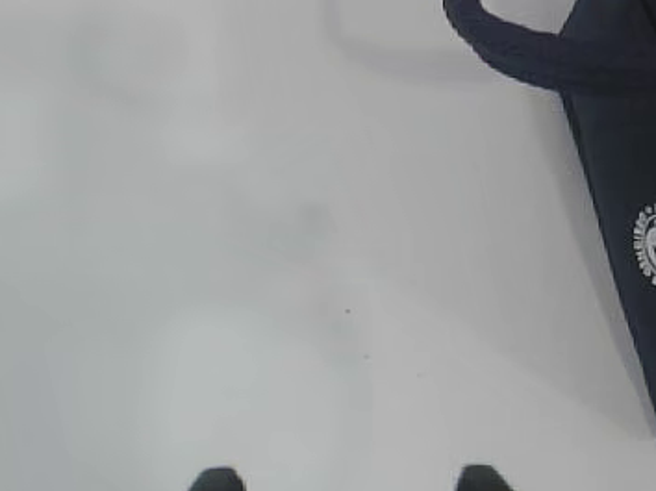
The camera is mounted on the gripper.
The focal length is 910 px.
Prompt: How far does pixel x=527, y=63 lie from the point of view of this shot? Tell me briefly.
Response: The distance from the camera to pixel x=527, y=63 is 269 mm.

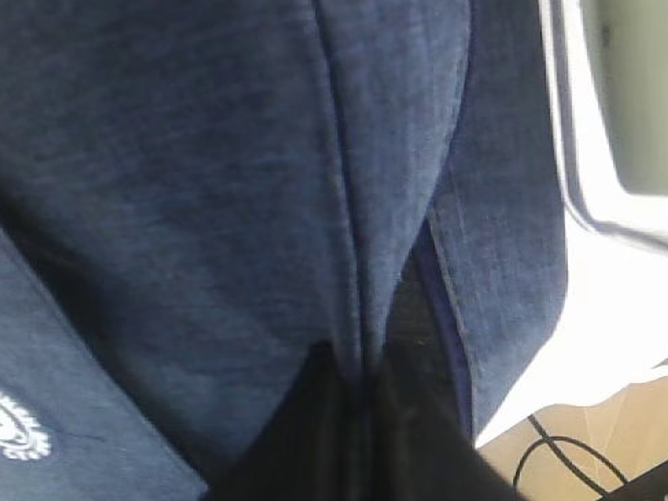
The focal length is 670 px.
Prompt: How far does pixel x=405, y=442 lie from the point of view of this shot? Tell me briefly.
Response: The distance from the camera to pixel x=405, y=442 is 86 mm.

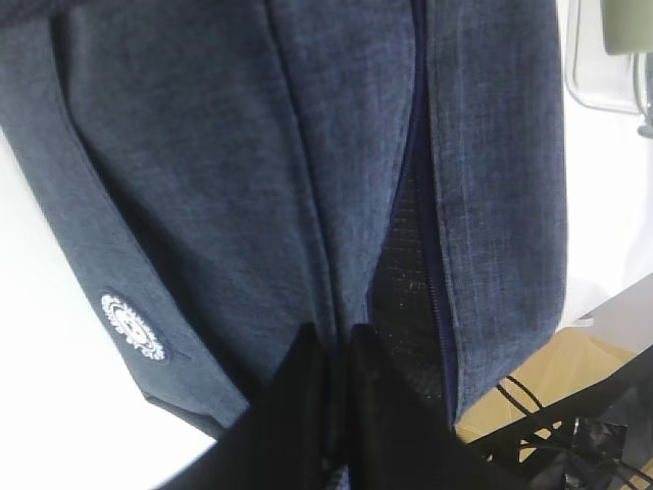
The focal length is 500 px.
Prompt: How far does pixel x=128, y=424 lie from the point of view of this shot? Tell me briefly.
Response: The distance from the camera to pixel x=128, y=424 is 302 mm.

